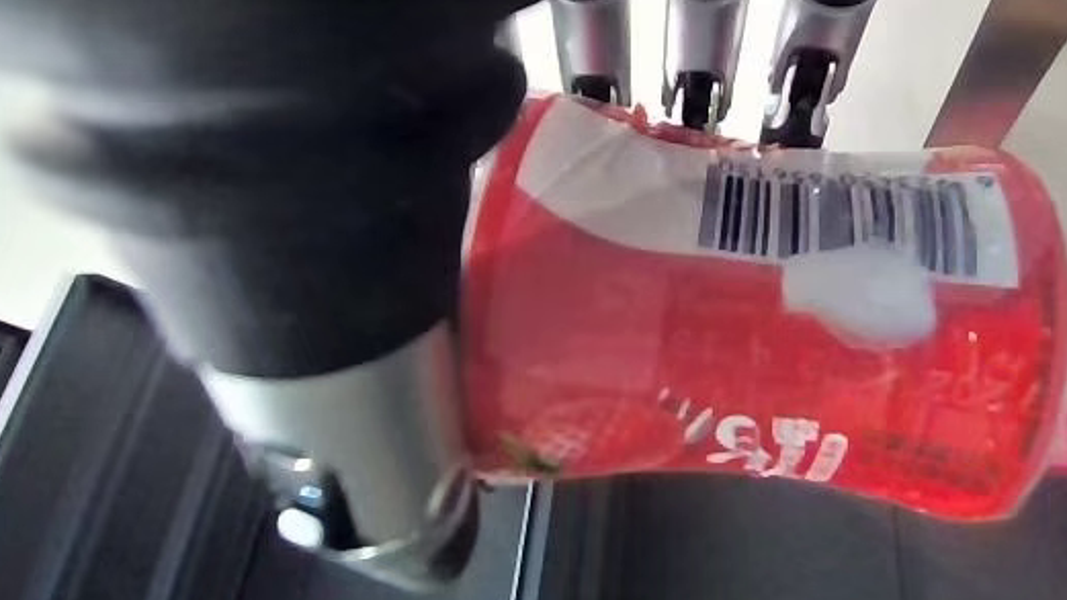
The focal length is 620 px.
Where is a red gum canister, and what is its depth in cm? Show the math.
Position in the image: (769, 326)
Edge pixels: (750, 474), (786, 151)
Size in the image = √((786 - 750)² + (474 - 151)²) = 325 px
True size ≈ 4.9 cm
Depth = focal length · true size / size in the image = 620 · 4.9 / 325 = 9.3 cm
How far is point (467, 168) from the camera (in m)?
0.062
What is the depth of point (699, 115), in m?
0.153
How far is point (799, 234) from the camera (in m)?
0.090
